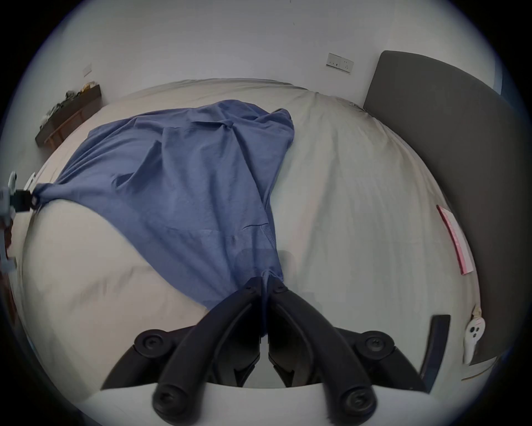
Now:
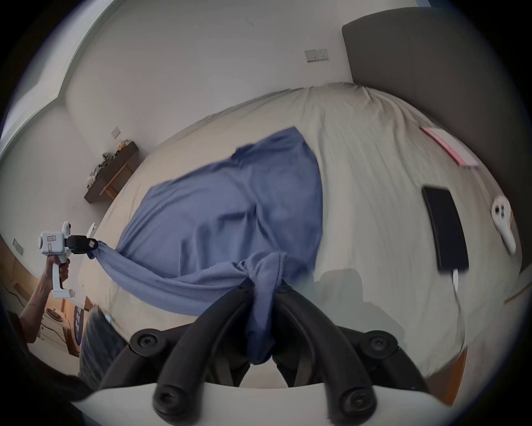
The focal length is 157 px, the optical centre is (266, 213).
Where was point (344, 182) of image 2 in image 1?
[363, 313]
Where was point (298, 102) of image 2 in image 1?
[300, 103]
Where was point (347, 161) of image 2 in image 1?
[374, 258]
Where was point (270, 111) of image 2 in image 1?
[261, 98]
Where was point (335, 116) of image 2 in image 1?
[351, 145]
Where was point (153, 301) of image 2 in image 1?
out of view
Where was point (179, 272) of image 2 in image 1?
out of view
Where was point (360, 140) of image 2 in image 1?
[389, 211]
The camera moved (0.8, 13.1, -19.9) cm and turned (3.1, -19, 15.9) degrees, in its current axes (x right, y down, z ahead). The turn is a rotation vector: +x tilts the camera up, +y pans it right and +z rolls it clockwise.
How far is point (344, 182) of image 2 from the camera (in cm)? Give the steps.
In image 1: (363, 313)
Lens distortion: too large to triangulate
Depth by eye ≈ 27.0 cm
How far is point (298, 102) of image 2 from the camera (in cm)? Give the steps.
In image 1: (300, 103)
Lens distortion: too large to triangulate
Depth by eye ≈ 66.7 cm
